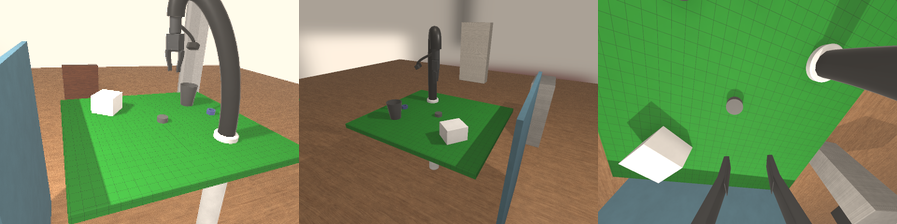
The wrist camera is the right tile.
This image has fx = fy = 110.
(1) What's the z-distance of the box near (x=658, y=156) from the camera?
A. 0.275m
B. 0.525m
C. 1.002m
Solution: A
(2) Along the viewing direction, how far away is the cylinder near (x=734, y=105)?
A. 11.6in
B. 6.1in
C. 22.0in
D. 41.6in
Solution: A
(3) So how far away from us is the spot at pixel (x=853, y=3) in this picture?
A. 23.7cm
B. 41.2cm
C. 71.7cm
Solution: A
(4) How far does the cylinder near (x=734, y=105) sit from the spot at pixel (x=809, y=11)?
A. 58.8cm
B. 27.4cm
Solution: B
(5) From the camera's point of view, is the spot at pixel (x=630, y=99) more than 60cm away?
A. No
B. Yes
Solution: A
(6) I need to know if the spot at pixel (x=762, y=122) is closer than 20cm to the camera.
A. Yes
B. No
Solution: B
